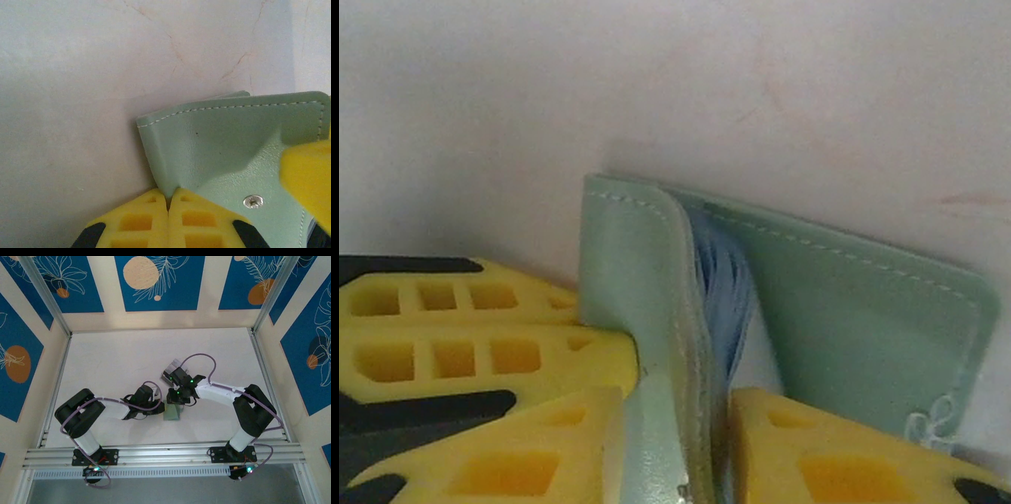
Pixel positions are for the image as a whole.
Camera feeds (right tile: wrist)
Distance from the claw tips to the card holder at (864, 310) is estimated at 4.5 centimeters.
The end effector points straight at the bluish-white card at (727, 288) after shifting 1.0 centimeters right and 0.5 centimeters up.
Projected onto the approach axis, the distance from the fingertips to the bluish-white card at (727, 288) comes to 2.8 centimeters.
